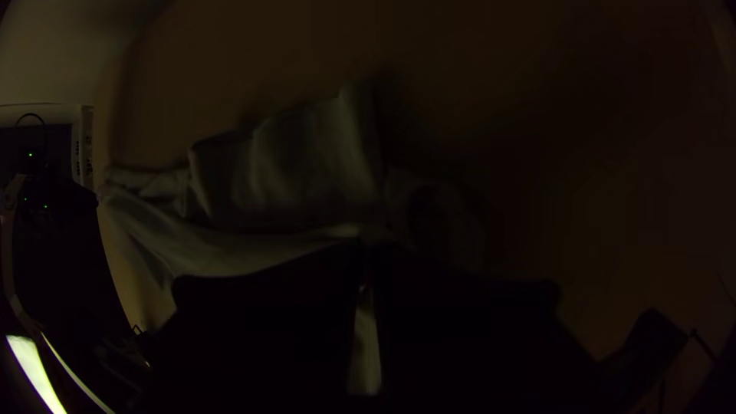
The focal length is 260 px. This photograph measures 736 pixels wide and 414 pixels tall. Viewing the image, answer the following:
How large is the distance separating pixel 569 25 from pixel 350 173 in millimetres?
166

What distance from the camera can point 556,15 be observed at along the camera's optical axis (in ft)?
0.36

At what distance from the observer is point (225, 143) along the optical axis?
157 millimetres

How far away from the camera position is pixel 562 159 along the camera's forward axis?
0.400 ft

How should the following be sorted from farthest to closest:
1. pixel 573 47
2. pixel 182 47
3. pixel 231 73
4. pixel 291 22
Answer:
1. pixel 182 47
2. pixel 231 73
3. pixel 291 22
4. pixel 573 47

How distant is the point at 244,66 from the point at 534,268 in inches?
10.14

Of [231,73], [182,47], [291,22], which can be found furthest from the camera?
[182,47]

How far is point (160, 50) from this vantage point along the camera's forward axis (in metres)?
0.24

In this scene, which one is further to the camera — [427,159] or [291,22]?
[291,22]

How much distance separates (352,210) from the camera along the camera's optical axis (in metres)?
0.14

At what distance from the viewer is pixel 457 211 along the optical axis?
0.402 ft

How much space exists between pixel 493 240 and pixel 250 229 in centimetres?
14.9

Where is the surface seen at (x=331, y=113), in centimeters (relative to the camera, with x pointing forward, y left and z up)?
(13.9, 1.9, 3.3)

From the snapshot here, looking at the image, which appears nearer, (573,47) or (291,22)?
(573,47)

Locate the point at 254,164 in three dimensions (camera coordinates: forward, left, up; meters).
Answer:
(0.149, 0.067, 0.006)

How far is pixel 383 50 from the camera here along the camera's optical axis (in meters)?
0.15

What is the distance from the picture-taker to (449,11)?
13.3 centimetres

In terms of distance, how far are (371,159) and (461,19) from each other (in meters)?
0.10

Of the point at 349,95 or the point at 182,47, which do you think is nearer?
the point at 349,95

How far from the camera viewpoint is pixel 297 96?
0.17 m

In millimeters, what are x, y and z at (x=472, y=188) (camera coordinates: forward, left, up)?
(141, -60, -7)

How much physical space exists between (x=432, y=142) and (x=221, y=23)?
0.22 m

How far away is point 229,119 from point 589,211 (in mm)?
271
